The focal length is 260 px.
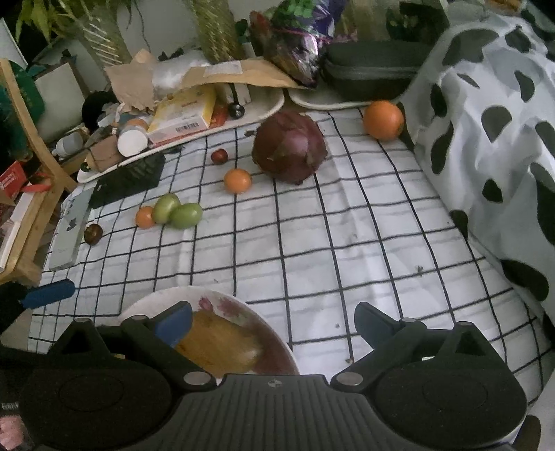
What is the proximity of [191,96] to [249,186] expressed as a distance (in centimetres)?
24.4

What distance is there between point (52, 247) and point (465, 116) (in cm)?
62.6

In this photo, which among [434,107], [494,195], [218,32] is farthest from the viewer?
[218,32]

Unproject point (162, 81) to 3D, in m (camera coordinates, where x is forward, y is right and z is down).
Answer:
(0.387, -0.209, -0.300)

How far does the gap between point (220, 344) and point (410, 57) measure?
0.416 metres

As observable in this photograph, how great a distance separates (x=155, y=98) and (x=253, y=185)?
0.301m

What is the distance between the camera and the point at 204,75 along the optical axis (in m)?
0.319

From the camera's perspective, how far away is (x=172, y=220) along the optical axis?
27.7 cm

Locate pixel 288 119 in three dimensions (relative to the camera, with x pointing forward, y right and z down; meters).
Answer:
(0.235, 0.014, -0.120)

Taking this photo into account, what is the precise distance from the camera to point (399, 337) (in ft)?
0.249

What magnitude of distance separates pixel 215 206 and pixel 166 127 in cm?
19.1

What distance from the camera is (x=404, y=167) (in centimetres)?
26.1

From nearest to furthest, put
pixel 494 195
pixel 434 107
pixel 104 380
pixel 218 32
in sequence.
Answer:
pixel 104 380, pixel 494 195, pixel 434 107, pixel 218 32

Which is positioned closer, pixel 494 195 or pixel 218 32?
pixel 494 195

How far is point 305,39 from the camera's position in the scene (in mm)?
301

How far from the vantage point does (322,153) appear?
0.821ft

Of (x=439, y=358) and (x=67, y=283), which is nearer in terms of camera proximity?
(x=439, y=358)

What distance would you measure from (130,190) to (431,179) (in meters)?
0.399

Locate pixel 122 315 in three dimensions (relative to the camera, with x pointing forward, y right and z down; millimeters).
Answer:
(203, -139, 67)

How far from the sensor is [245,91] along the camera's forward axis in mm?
373

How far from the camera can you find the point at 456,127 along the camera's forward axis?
0.203 metres

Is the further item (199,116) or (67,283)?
(199,116)

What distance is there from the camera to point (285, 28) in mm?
297
